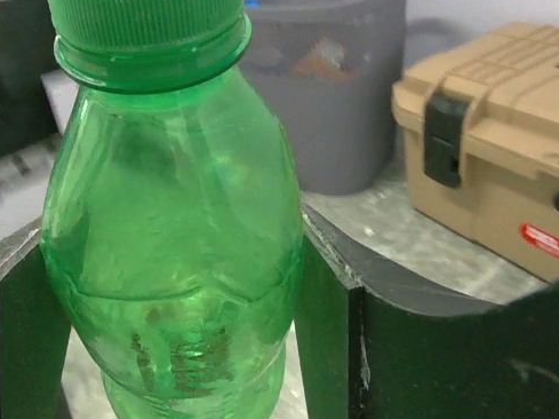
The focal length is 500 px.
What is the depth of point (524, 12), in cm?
66.6
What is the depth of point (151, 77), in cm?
8.7
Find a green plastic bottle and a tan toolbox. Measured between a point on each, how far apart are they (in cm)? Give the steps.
Green plastic bottle: pixel (172, 219), depth ≈ 9.8 cm
Tan toolbox: pixel (538, 111), depth ≈ 47.3 cm
Gap in the image plane ≈ 33.0 cm
Depth gap = 47.3 - 9.8 = 37.5 cm
Straight-line distance = sqrt(gap in the image plane^2 + depth gap^2) = sqrt(33.0^2 + 37.5^2) = 50.0 cm
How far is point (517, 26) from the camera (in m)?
0.642
